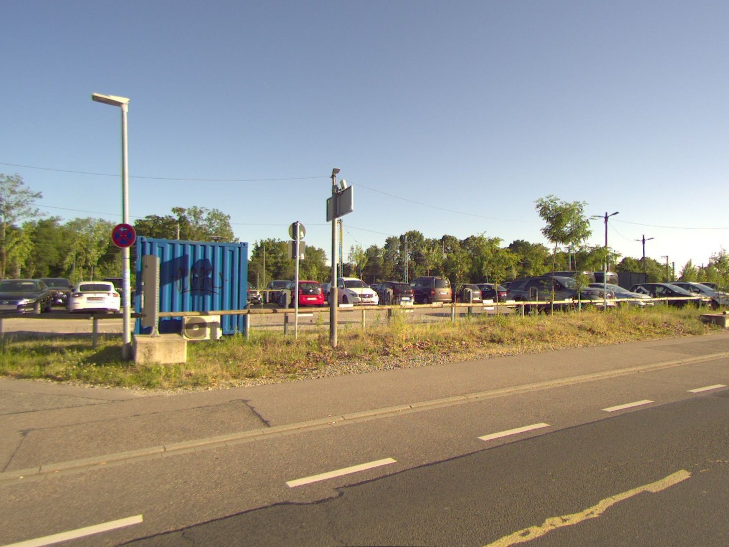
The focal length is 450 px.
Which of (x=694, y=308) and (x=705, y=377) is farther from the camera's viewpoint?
(x=694, y=308)

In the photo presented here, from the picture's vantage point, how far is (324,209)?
10.4 metres

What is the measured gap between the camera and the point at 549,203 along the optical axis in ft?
48.4

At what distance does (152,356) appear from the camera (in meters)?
7.86

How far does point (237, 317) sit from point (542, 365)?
23.4 feet

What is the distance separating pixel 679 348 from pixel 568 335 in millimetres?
2500

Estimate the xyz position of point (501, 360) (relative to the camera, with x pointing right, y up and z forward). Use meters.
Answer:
(2.77, -1.68, 8.88)

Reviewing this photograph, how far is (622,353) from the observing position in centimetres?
983

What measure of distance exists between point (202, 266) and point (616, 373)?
9.12 metres

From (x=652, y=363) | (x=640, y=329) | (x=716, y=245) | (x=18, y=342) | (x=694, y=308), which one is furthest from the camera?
(x=716, y=245)

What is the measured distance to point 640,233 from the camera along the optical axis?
58.4m

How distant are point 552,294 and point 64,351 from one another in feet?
56.1

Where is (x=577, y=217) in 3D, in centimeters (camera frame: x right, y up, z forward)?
(738, 186, 1517)

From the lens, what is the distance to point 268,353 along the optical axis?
8870 mm

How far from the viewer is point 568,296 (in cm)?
1592

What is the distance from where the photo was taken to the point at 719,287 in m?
21.3

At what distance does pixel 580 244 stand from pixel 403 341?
8.33 meters

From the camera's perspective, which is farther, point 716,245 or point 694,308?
point 716,245

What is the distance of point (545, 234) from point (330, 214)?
9.02 meters

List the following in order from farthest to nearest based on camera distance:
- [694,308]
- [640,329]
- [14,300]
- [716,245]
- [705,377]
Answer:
[716,245]
[14,300]
[694,308]
[640,329]
[705,377]

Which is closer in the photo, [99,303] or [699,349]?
[699,349]

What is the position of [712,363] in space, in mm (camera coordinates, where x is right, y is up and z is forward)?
(6894, -1722, 8523)

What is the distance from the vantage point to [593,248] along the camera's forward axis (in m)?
14.4
